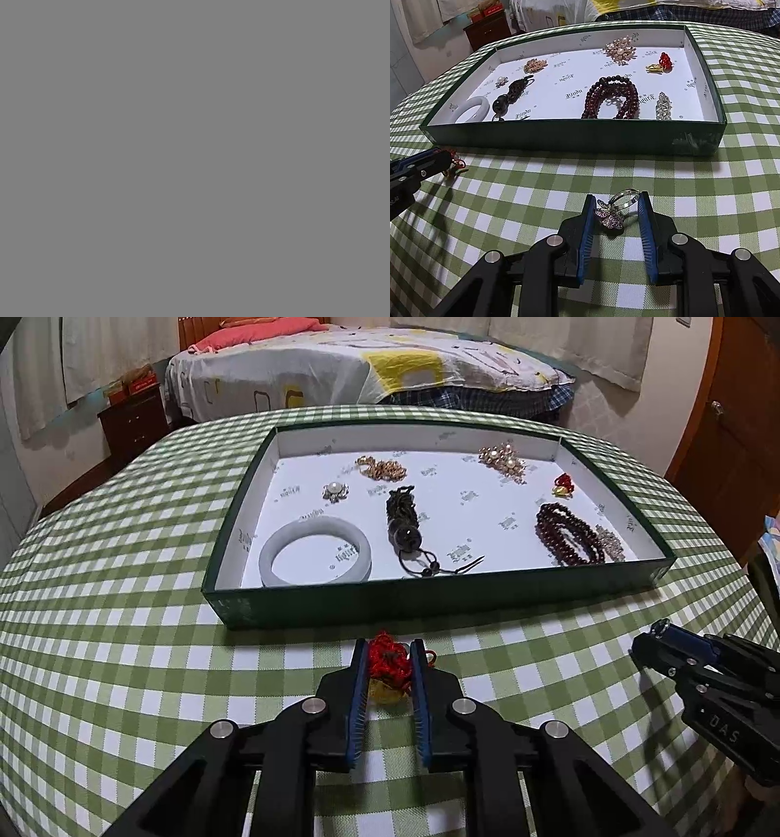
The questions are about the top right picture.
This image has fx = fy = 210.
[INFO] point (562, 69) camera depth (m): 0.267
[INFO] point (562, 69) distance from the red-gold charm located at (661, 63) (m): 0.131
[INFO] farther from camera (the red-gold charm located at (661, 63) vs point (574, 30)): point (574, 30)
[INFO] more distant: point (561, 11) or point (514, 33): point (514, 33)
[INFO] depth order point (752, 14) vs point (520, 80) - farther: point (752, 14)
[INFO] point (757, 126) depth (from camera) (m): 0.141
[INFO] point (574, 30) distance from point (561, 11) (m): 0.475
